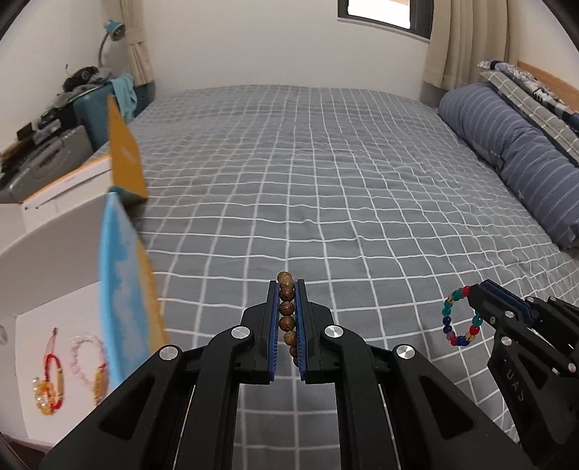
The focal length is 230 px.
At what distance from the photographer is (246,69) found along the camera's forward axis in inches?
35.32

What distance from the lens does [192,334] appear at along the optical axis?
0.679 ft

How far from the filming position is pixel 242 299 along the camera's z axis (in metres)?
0.24

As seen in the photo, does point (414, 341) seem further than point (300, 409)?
Yes

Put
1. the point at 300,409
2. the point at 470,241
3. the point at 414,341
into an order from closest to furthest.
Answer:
the point at 300,409
the point at 414,341
the point at 470,241

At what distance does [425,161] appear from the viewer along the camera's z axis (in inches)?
21.74

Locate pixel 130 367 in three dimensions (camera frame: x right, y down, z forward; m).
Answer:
(-0.095, 0.080, 0.097)

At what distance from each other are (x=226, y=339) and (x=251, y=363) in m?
0.01

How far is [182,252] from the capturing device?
0.937ft

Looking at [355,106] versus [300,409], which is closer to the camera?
[300,409]

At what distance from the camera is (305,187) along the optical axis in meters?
0.41

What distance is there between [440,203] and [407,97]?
91.8 centimetres

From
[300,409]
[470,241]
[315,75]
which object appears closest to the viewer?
[300,409]

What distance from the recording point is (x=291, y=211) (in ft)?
1.18

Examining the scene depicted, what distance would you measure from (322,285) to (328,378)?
196 millimetres

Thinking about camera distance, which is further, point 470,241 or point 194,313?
point 470,241

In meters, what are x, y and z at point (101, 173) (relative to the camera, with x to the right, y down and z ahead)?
(-0.376, -0.124, 0.335)

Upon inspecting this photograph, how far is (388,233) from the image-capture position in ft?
1.06

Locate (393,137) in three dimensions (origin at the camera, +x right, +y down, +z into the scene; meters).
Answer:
(0.343, -0.321, 0.659)

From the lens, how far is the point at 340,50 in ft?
2.68

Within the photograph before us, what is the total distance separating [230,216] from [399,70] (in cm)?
114.9

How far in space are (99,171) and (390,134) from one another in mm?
831

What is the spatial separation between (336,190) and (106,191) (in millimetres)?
361
